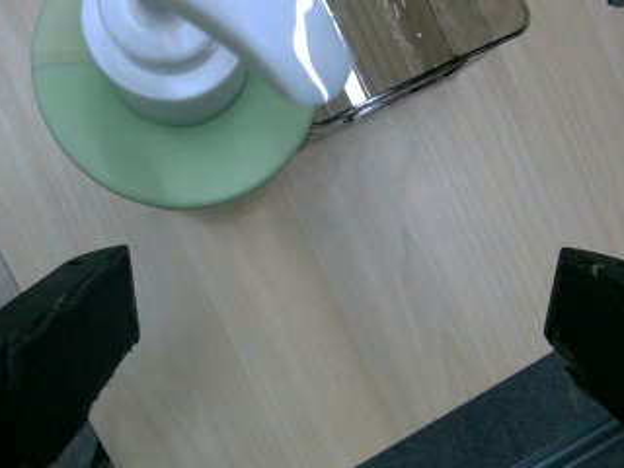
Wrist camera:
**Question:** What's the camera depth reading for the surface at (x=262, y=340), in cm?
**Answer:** 30.2

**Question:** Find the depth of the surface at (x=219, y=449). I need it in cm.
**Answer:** 29.8

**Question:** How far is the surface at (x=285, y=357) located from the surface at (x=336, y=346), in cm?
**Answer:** 3.8

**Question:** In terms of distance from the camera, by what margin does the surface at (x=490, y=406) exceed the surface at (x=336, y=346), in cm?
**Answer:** 74.6

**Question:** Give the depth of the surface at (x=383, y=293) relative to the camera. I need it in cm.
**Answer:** 31.7

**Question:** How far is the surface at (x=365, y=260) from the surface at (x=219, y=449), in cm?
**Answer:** 17.0

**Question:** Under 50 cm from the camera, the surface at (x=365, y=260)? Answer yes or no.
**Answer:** Yes

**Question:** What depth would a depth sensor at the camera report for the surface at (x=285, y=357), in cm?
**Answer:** 30.5

